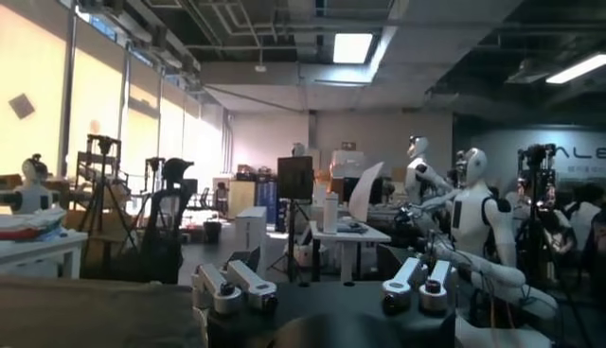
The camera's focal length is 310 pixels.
The camera's distance to the point at <245, 213> comes out to 1.5 meters.
The estimated distance from the point at <70, 123> to the point at <62, 79> is 0.6 meters.
In the real scene, the point at <416, 196> and the point at <245, 213> are separated by 1.9 meters, point to point.
In this image, the depth of the point at <66, 308> is roughly 0.5 meters.
Along the camera's viewing axis, the point at <62, 79> is 4.6 meters out.
The point at <161, 325> and the point at <66, 308> sit about 0.2 meters from each other.
The range from the camera to the point at <125, 259> is 1.9 meters.
